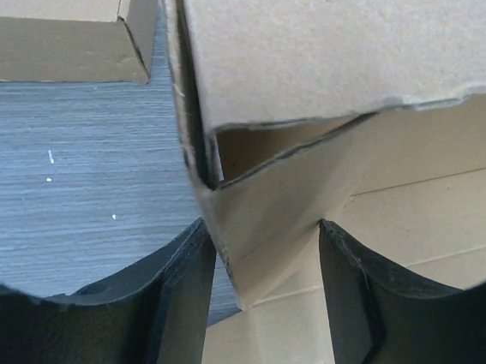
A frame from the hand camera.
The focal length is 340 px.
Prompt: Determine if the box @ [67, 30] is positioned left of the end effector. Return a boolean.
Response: True

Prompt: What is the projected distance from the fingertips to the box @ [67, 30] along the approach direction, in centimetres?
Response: 13.8

